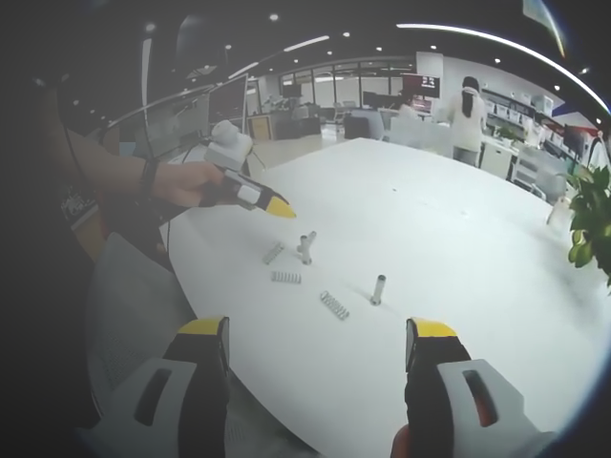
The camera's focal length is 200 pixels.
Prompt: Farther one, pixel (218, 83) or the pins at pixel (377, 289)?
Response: Pixel (218, 83), it's more distant.

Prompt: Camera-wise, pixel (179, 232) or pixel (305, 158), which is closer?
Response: It looks like pixel (179, 232) is nearer.

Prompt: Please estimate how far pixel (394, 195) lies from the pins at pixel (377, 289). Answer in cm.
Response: Looks like 36.6 cm.

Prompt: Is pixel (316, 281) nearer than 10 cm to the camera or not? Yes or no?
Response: no

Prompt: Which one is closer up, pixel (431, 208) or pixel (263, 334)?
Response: The nearer one is pixel (263, 334).

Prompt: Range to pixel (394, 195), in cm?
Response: 54.0 cm.

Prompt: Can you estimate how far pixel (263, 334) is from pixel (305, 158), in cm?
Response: That's roughly 77.1 cm.

